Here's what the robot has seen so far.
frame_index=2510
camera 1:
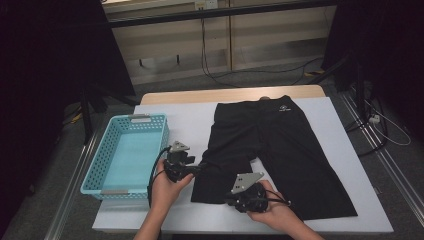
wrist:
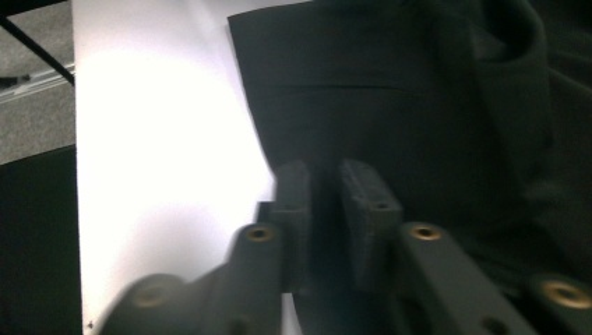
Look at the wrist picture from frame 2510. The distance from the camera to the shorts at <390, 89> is 13.4 cm.
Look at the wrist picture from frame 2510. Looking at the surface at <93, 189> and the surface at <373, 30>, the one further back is the surface at <373, 30>.
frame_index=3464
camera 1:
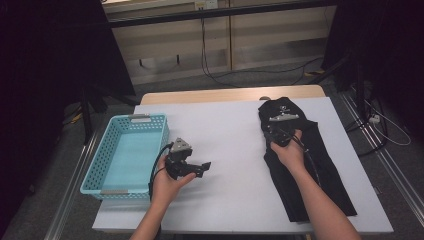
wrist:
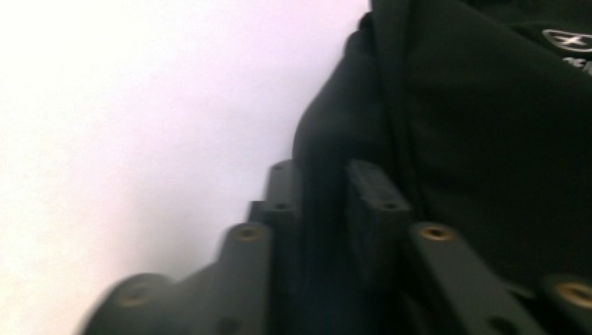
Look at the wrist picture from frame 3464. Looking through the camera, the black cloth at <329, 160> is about 10.6 cm away.
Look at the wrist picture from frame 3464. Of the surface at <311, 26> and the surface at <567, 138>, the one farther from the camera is the surface at <311, 26>.
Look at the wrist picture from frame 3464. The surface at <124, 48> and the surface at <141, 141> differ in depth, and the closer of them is the surface at <141, 141>.
